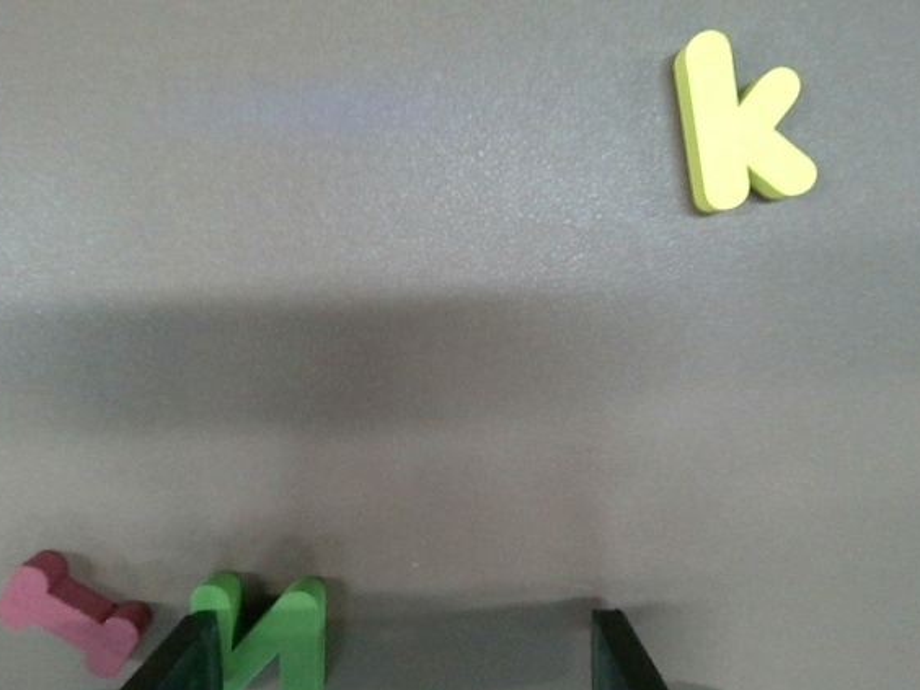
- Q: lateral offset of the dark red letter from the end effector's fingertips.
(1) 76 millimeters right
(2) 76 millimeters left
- (2) 76 millimeters left
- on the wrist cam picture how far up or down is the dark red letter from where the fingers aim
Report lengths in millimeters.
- 12 millimeters up
